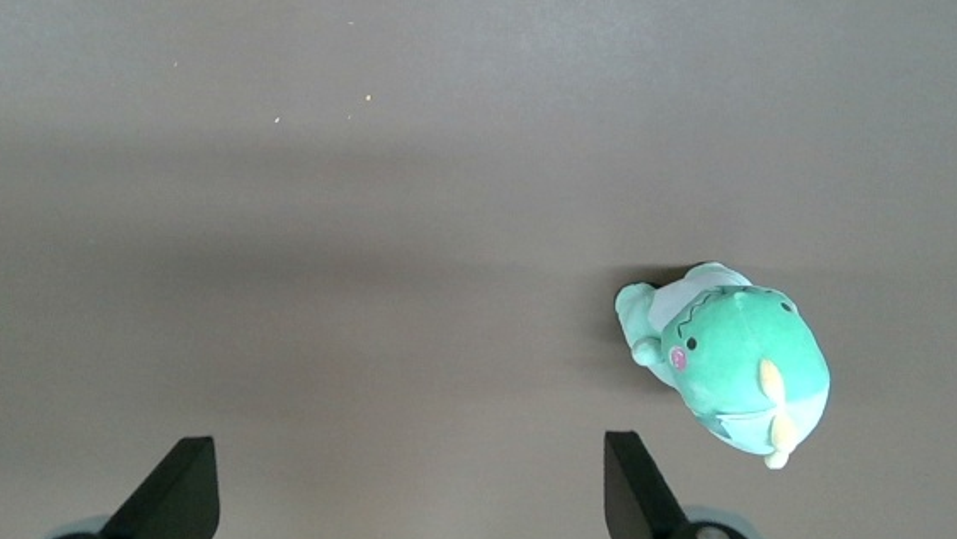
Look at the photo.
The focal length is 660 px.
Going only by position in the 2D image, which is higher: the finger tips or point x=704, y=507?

The finger tips.

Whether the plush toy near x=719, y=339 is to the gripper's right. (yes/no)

Yes.

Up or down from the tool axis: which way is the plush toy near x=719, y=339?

Down.

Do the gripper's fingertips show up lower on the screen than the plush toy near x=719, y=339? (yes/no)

Yes.

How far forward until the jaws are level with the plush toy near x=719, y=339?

26.0 cm.

